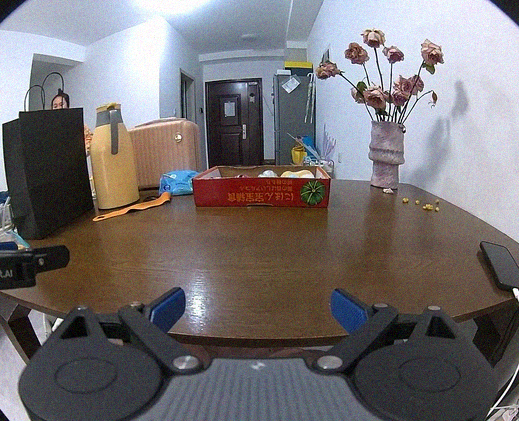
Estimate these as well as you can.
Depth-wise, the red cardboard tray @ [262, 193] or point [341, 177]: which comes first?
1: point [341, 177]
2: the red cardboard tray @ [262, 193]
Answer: 2
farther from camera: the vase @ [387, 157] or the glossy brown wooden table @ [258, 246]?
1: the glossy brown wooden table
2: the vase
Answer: 2
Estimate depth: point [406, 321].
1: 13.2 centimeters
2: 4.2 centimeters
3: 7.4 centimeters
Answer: 3
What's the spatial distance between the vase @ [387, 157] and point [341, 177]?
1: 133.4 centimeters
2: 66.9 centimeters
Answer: 1
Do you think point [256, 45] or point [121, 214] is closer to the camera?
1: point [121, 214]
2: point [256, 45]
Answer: 1
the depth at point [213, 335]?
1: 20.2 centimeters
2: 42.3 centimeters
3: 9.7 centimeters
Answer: 1
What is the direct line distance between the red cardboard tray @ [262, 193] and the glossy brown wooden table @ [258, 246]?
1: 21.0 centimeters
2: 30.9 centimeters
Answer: 1
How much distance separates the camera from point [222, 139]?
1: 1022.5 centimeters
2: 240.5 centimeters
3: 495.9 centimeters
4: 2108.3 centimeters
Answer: 3
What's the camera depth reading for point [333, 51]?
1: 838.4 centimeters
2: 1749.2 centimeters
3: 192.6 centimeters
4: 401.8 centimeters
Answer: 3
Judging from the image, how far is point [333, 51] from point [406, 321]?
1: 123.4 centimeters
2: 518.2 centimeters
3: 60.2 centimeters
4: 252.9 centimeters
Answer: 4
